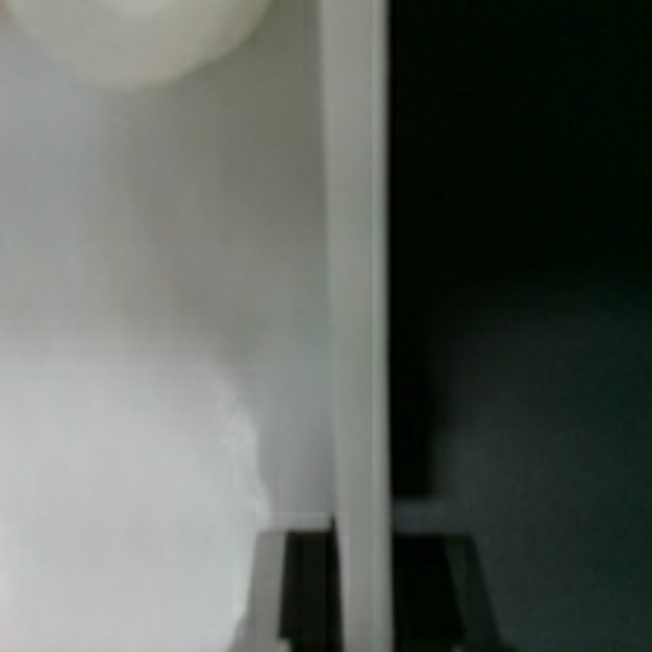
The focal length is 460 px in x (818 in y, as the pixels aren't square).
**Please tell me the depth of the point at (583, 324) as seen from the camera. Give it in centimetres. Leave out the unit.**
8.4

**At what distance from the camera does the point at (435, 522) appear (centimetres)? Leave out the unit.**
9.3

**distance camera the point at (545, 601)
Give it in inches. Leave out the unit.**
3.8

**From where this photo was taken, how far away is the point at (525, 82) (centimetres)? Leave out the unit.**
7.5

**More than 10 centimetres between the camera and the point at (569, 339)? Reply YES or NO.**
NO.

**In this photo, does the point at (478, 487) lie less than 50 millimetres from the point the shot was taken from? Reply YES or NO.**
NO.

